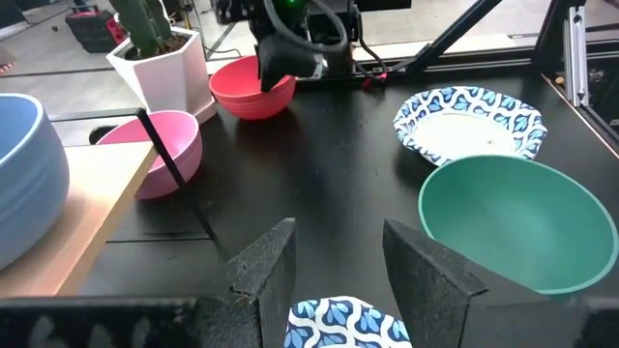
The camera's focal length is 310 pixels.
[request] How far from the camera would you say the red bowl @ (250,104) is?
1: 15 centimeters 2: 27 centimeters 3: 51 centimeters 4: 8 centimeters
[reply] 3
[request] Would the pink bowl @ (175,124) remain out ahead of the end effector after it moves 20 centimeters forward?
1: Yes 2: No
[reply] 1
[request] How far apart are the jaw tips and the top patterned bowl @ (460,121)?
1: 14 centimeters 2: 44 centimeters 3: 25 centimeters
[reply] 2
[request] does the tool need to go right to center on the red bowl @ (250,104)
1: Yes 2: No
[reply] 2
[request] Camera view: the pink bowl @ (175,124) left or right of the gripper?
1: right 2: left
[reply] 2
